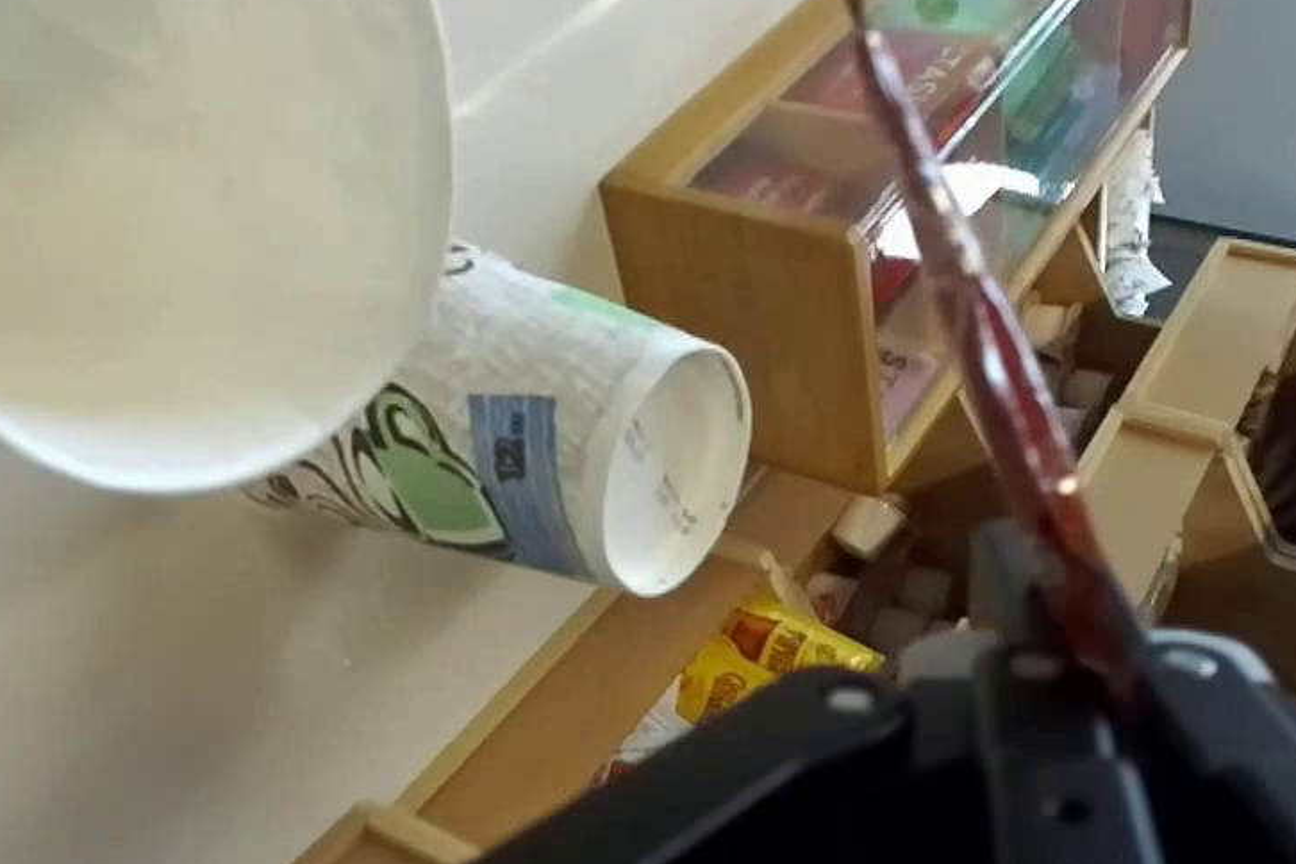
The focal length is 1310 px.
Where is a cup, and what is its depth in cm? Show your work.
Position in the image: (545, 447)
Edge pixels: (477, 554), (542, 281)
Size in the image = √((542 - 477)² + (554 - 281)²) = 281 px
Actual size ≈ 6.3 cm
Depth = focal length × actual size / size in the image = 1310 × 6.3 / 281 = 29.4 cm
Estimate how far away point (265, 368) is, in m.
0.207
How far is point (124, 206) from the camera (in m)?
0.228
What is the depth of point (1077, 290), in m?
0.750
